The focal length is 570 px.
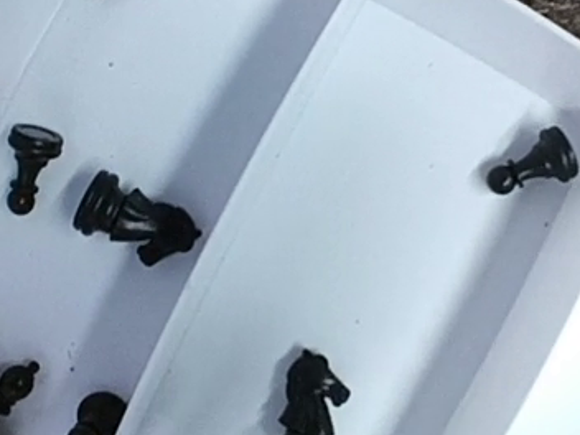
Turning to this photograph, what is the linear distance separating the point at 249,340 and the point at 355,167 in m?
0.054

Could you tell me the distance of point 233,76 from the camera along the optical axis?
15.0 centimetres

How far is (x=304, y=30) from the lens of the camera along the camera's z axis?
0.149m

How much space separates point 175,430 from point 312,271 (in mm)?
60

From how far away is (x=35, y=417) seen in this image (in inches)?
5.97

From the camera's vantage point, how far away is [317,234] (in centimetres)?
14.9

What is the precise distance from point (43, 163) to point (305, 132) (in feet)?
0.238

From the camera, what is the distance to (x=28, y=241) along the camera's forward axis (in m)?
0.151

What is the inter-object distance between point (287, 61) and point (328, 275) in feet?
0.192

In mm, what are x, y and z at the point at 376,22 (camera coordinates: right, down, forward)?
(23, -54, 148)

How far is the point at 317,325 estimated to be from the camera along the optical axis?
0.150 meters

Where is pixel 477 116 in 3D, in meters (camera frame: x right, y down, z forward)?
(0.051, -0.028, 0.148)

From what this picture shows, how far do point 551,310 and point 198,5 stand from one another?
124 millimetres

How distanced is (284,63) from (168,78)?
0.104 ft

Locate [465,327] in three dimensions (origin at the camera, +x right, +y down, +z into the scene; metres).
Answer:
(0.048, 0.030, 0.149)

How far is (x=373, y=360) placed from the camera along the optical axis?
0.149 metres

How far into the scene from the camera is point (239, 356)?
0.150 meters

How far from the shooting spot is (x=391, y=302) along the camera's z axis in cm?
14.9
